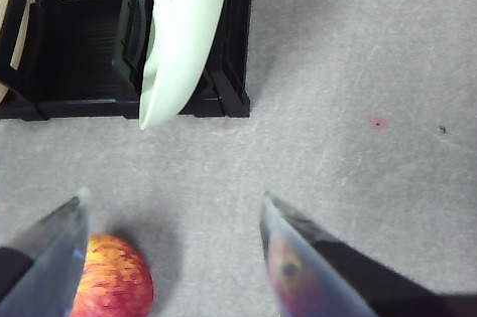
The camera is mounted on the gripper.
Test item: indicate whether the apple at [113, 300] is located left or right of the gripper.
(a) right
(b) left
(b)
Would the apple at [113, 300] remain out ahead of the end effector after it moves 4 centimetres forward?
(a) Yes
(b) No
(a)
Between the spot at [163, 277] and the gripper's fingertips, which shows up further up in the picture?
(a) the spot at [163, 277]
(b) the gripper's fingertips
(b)
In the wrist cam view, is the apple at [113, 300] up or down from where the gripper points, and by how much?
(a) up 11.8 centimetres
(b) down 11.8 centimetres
(b)
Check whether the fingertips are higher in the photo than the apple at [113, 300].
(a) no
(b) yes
(b)
